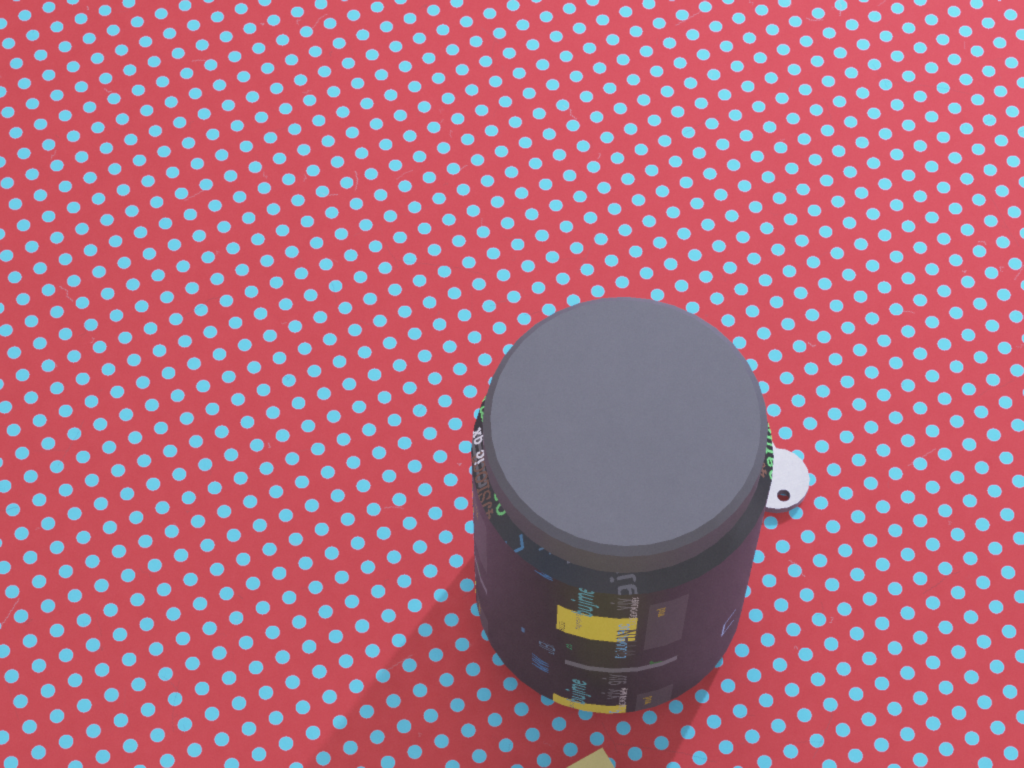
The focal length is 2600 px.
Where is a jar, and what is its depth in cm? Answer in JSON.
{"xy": [617, 502], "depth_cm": 63.7}
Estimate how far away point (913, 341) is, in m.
0.790
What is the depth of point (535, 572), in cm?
65.4
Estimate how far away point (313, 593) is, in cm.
75.5
